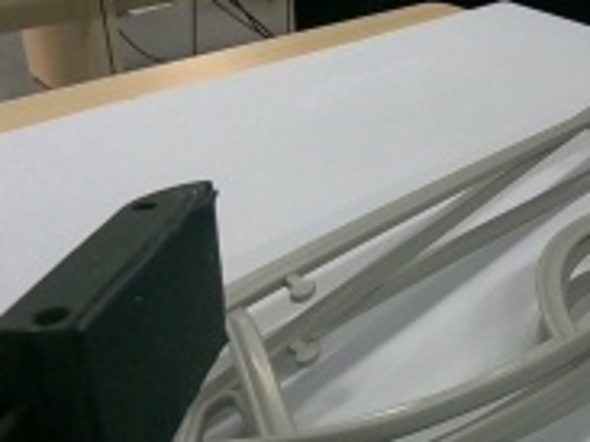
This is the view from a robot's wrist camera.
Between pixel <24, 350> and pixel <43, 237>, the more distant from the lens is pixel <43, 237>.
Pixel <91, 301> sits 74 mm from the camera.
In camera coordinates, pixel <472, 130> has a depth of 438 mm.
